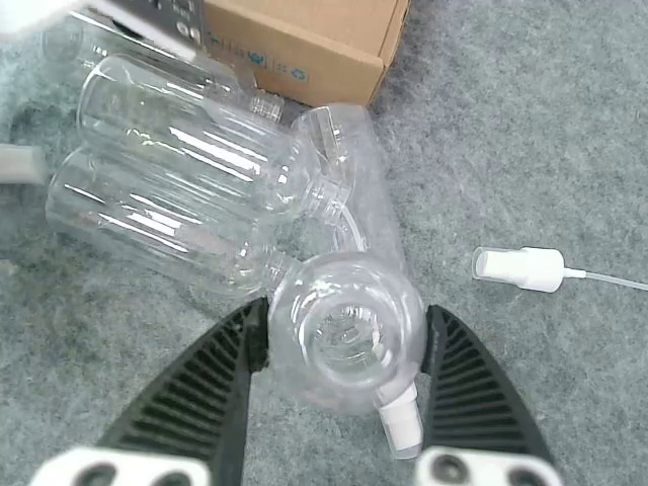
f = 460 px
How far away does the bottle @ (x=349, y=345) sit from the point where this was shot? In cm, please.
13.1 cm.
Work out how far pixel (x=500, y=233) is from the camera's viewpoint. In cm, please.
25.9 cm.
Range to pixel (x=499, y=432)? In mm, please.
85 mm.
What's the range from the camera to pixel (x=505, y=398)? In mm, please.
93 mm.
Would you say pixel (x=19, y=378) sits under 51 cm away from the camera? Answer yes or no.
Yes.
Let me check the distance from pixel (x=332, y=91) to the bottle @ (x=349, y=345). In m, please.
0.149 m.
